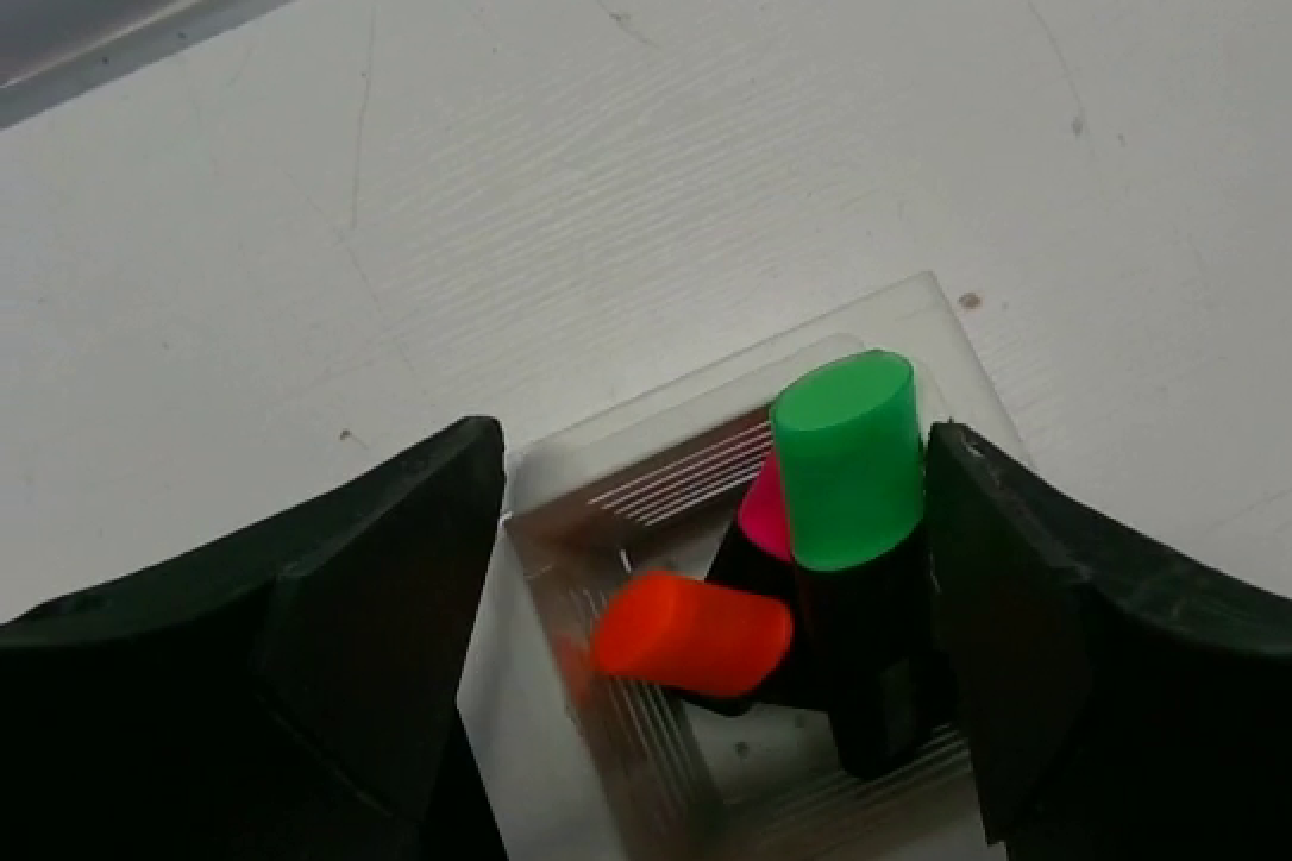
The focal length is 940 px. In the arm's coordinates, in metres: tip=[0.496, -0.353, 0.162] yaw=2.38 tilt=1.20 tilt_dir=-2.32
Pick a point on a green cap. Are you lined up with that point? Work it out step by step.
Green cap: pixel (843, 422)
Where the gripper would land if lowered vertically: (720, 475)
Offset right in the image ≈ 0.021 m
Offset up in the image ≈ 0.004 m
Image right, in the arm's axes = (cos(yaw), sin(yaw)) = (cos(2.38), sin(2.38)) = (-0.724, 0.690)
Image up, in the arm's axes = (-sin(yaw), cos(yaw)) = (-0.690, -0.724)
Move = offset right × image right + offset up × image up = 0.021 × (-0.724, 0.690) + 0.004 × (-0.690, -0.724) = (-0.018, 0.012) m
Goal = tip + move = (0.496, -0.353) + (-0.018, 0.012) = (0.478, -0.341) m
Length of the move = √((-0.018)² + 0.012²) = 0.022 m
Lined up (within 0.02 m)? 0.022 ≥ 0.02, so no
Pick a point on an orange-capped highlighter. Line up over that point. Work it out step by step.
Orange-capped highlighter: pixel (691, 636)
Where the gripper would land if lowered vertically: (720, 475)
Offset right in the image ≈ -0.006 m
Offset up in the image ≈ -0.029 m
Image right, in the arm's axes = (cos(yaw), sin(yaw)) = (cos(2.38), sin(2.38)) = (-0.724, 0.690)
Image up, in the arm's axes = (-sin(yaw), cos(yaw)) = (-0.690, -0.724)
Move = offset right × image right + offset up × image up = -0.006 × (-0.724, 0.690) + (-0.029) × (-0.690, -0.724) = (0.024, 0.017) m
Goal = tip + move = (0.496, -0.353) + (0.024, 0.017) = (0.520, -0.336) m
Length of the move = √(0.024² + 0.017²) = 0.029 m
Lined up before the move (within 0.02 m)? 0.029 ≥ 0.02, so no
